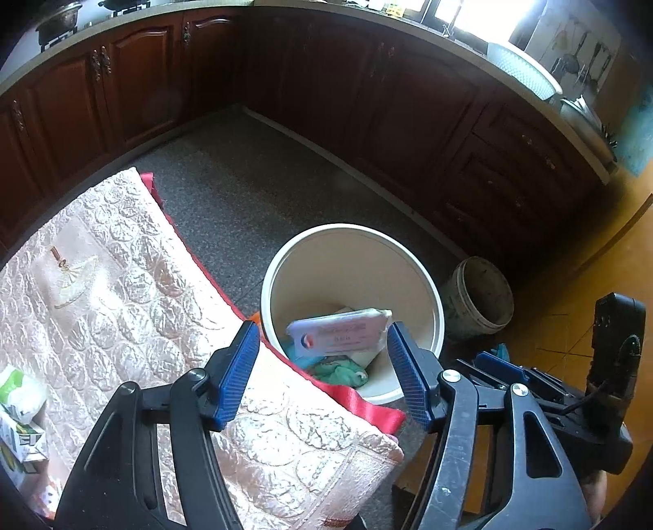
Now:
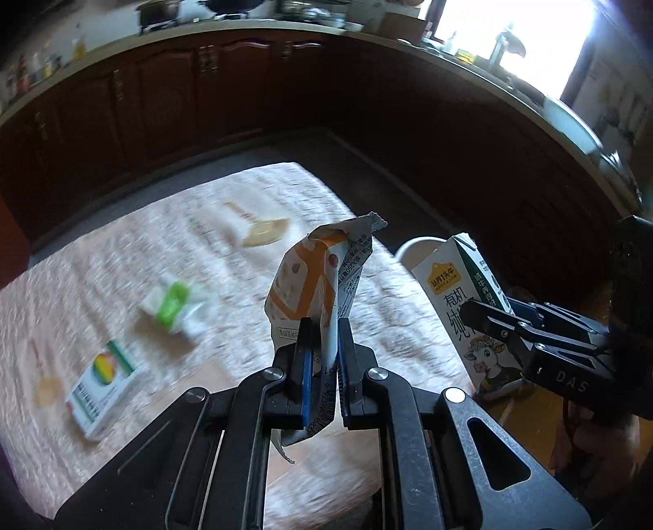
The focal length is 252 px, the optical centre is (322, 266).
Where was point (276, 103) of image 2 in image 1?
[184, 90]
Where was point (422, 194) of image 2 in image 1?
[352, 163]
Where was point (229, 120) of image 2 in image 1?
[135, 119]
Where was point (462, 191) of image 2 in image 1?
[396, 153]
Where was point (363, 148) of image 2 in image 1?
[283, 121]
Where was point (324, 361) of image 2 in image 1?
moved
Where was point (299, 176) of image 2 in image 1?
[123, 189]
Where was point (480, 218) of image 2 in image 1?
[421, 181]
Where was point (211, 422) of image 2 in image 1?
on the gripper
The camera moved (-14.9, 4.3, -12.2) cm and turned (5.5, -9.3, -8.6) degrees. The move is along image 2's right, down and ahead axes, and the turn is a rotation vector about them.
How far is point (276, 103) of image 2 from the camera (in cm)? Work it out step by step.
Same point in image 1: (184, 90)
Lens distortion: too large to triangulate
Depth by eye ≈ 119.7 cm
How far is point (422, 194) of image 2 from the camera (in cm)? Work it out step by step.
Same point in image 1: (352, 163)
Lens distortion: too large to triangulate
Depth by eye ≈ 124.7 cm
